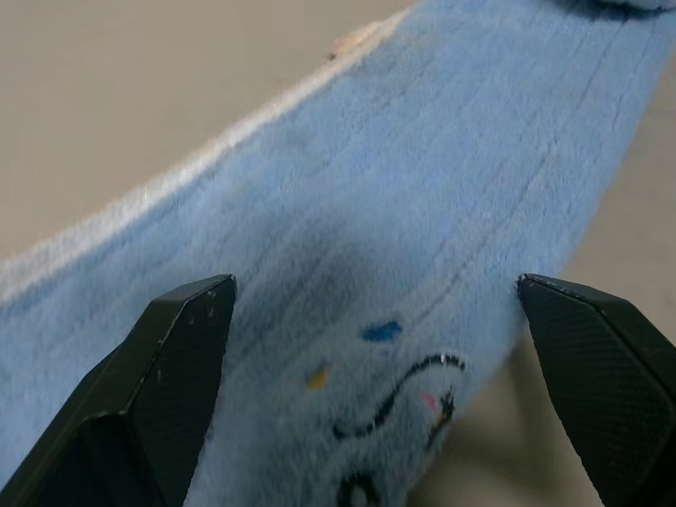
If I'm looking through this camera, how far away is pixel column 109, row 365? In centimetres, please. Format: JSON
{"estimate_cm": 6.3}
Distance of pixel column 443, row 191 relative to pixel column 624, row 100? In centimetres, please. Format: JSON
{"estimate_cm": 7.0}
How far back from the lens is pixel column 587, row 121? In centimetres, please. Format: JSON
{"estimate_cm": 12.5}
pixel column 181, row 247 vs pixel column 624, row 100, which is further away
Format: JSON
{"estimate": "pixel column 624, row 100"}
